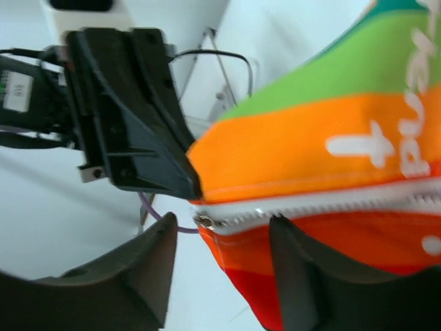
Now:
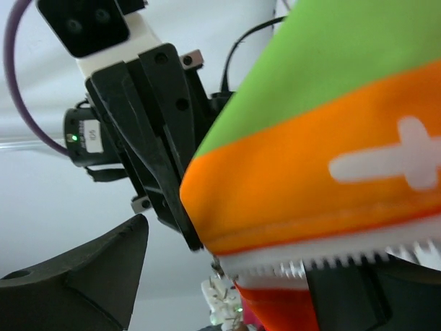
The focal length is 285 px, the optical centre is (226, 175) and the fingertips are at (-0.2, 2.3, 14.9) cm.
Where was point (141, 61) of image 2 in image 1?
[134, 35]
